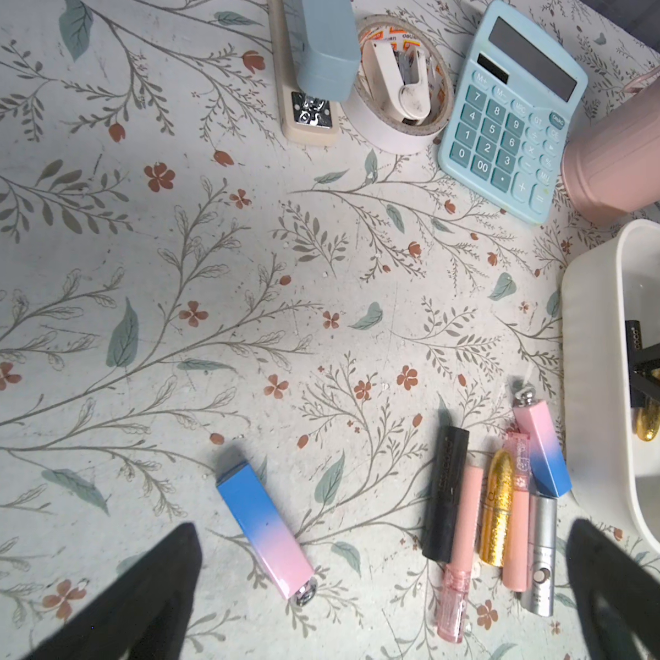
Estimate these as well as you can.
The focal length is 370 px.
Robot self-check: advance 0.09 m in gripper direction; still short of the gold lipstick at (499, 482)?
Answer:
Yes.
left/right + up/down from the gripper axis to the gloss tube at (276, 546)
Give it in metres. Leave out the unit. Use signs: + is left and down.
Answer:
[0.055, 0.096]
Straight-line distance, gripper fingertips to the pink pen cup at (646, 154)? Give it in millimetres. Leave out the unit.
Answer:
361
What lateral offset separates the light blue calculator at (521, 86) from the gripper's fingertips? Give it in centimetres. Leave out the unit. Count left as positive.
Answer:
-12.7
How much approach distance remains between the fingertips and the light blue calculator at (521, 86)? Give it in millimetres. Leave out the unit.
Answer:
324
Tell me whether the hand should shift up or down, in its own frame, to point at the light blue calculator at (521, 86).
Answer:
up
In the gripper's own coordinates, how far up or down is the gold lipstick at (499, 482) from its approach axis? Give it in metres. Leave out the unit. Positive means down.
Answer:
0.126
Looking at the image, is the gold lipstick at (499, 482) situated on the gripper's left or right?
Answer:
right
